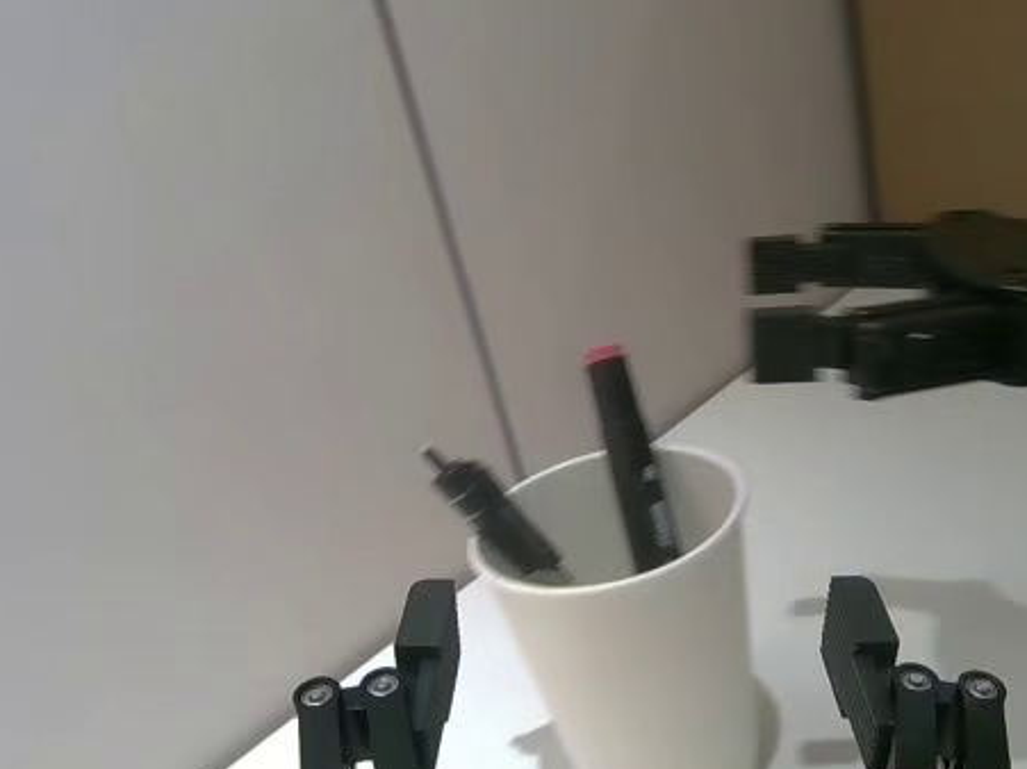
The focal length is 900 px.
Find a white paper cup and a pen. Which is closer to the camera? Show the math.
White paper cup: pixel (636, 656), depth ~ 25.9 cm
Pen: pixel (625, 435), depth ~ 30.2 cm
Depths: 25.9 < 30.2
Answer: white paper cup
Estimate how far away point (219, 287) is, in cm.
37.1
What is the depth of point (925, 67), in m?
0.722
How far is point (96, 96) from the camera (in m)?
0.328
